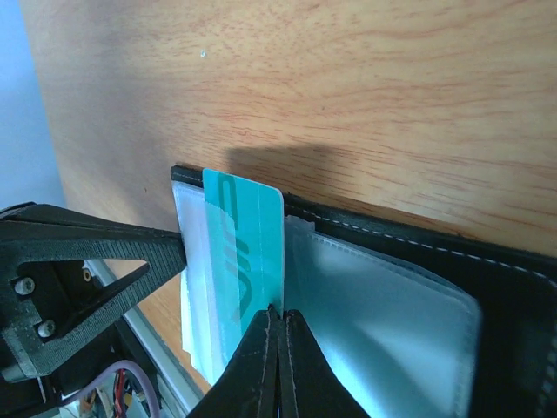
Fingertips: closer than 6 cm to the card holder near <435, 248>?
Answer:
yes
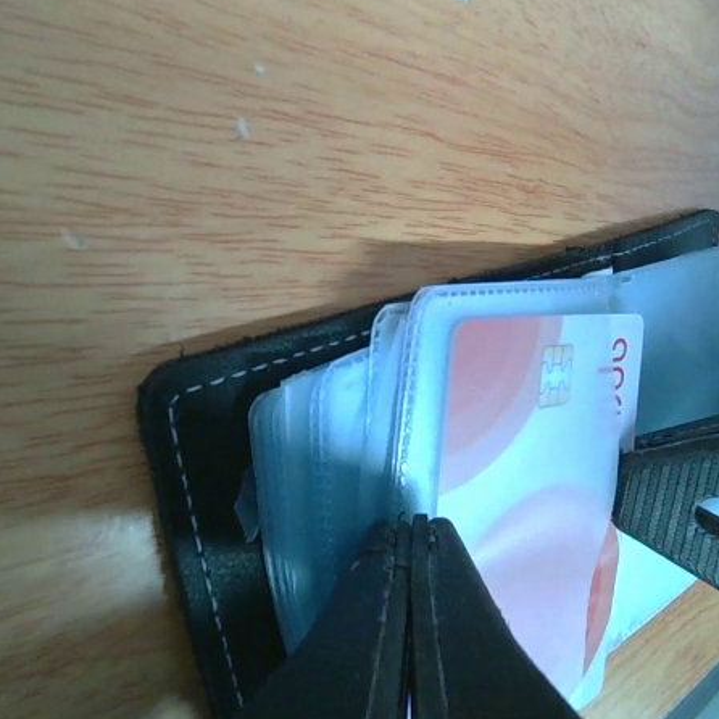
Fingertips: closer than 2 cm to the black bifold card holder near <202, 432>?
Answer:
no
